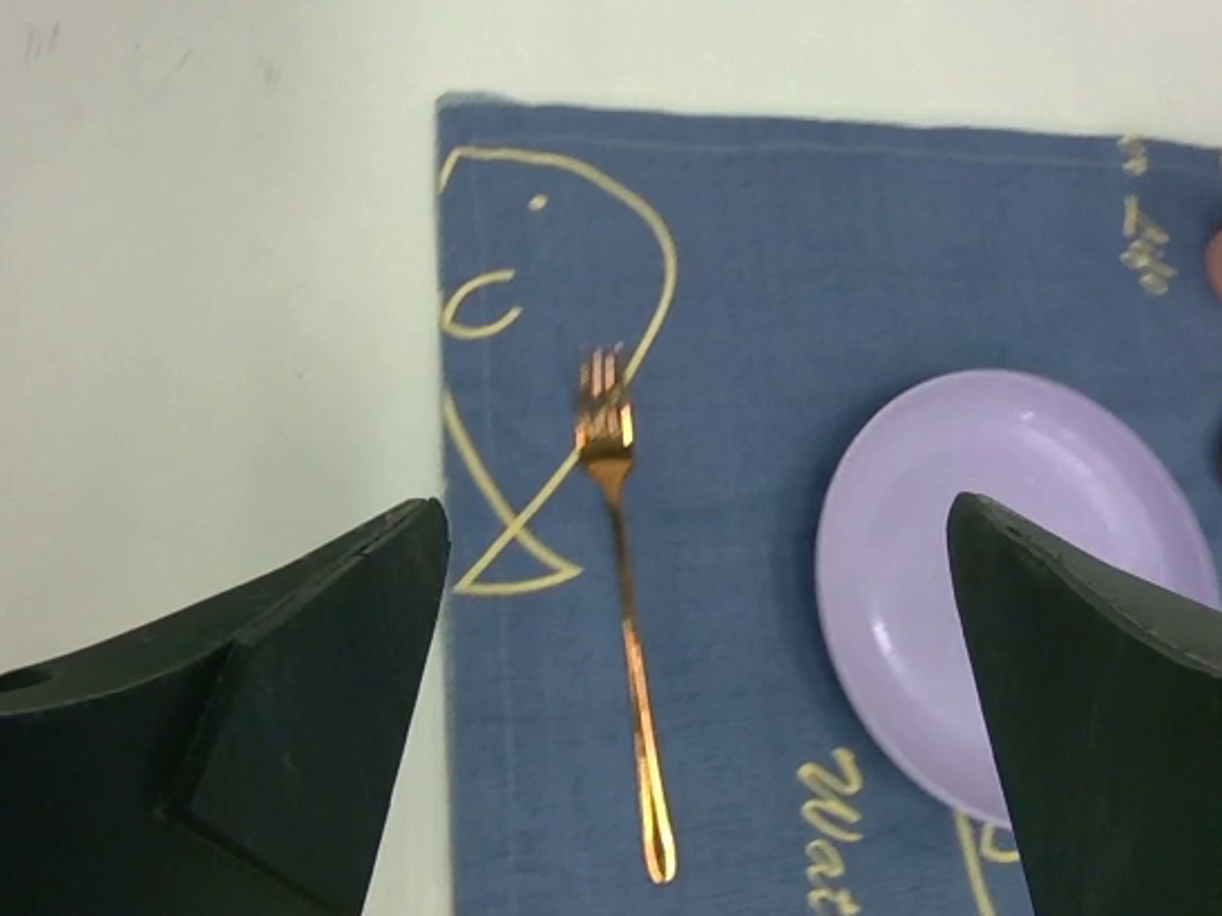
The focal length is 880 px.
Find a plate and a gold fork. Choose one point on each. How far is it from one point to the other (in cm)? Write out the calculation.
Plate: pixel (1017, 439), depth ≈ 42.2 cm
Gold fork: pixel (604, 407), depth ≈ 38.1 cm
Offset in the image plane ≈ 19.7 cm
Depth offset = 42.2 - 38.1 = 4.1 cm
Straight-line distance = √(offset in the image plane² + depth offset²) = √(19.7² + 4.1²) = 20.1 cm
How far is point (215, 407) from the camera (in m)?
0.34
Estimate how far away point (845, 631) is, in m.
0.36
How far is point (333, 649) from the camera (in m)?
0.11
